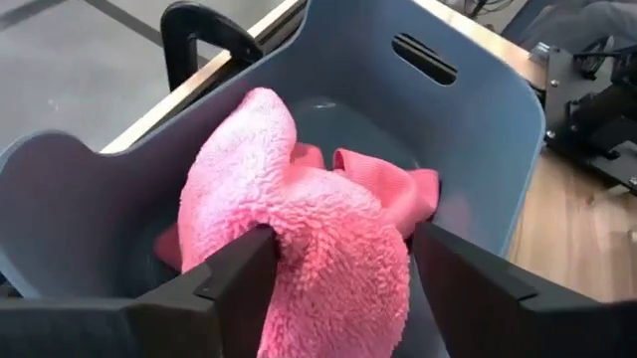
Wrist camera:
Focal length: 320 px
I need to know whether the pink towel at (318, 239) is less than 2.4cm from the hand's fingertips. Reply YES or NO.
YES.
